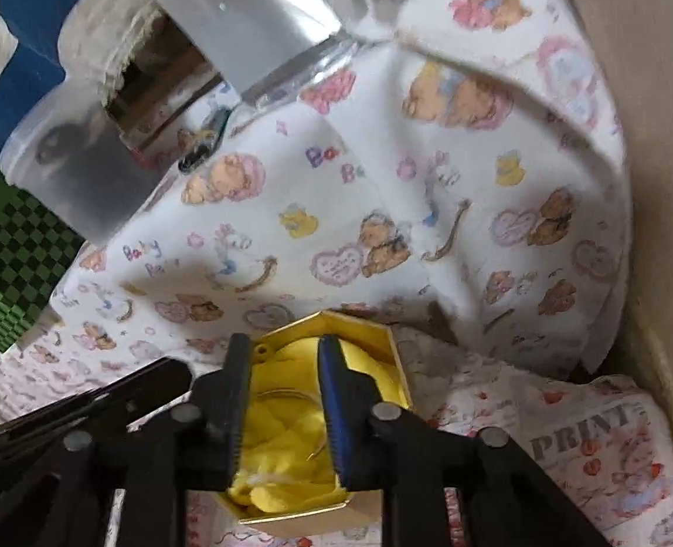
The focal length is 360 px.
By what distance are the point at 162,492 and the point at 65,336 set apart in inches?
12.54

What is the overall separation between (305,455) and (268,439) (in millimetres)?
28

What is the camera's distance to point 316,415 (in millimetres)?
189

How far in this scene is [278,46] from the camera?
0.154 meters

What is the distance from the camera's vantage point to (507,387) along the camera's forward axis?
164mm

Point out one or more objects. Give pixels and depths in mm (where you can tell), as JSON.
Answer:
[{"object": "cushion", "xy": [286, 431], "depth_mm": 183}, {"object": "thin silver bangle", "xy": [286, 392]}, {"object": "green checkered box", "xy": [4, 260], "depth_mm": 212}]

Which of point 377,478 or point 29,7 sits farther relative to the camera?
point 29,7

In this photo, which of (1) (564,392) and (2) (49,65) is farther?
(2) (49,65)

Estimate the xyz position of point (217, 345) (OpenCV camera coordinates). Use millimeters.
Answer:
(-90, 57, 262)

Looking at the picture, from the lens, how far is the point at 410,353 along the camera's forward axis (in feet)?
0.683

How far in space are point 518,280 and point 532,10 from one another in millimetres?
148

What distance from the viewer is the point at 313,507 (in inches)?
4.90

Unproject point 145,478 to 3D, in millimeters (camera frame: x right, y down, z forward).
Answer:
(-36, 41, 55)

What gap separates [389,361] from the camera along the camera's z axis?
0.603 feet

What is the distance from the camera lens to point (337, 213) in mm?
170

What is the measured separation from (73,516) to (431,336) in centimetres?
21.5

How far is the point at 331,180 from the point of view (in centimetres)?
15.8

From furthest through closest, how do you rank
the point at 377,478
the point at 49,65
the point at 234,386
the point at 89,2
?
the point at 49,65, the point at 89,2, the point at 234,386, the point at 377,478
